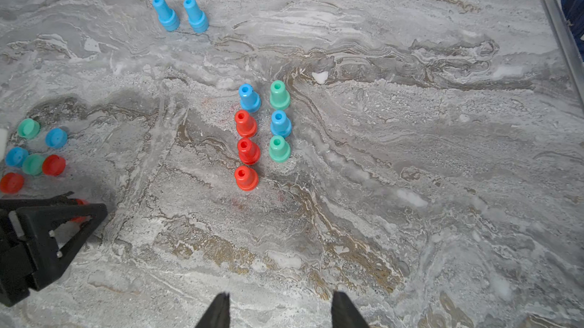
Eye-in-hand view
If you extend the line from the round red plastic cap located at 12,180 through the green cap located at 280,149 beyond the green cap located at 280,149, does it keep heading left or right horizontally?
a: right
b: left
a
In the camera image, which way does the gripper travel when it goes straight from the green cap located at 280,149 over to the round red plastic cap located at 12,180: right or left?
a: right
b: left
b
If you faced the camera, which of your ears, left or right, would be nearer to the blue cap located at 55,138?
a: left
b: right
b
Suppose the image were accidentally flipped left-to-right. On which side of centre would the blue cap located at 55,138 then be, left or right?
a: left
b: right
b
